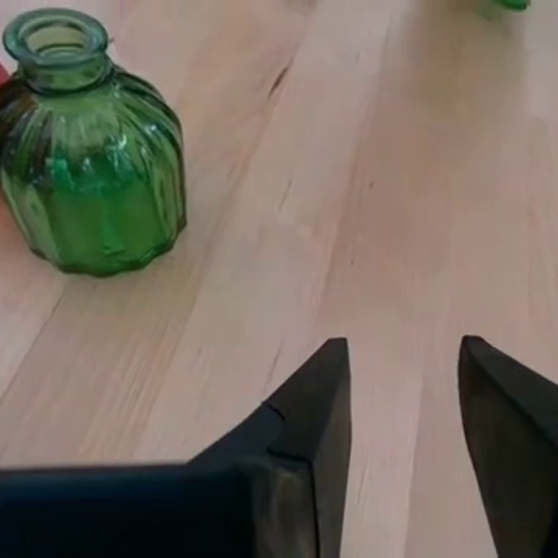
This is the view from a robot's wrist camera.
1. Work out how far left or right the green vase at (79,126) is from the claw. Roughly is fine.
0.10m to the left
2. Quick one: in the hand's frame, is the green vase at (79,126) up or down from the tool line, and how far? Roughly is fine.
0.05m up
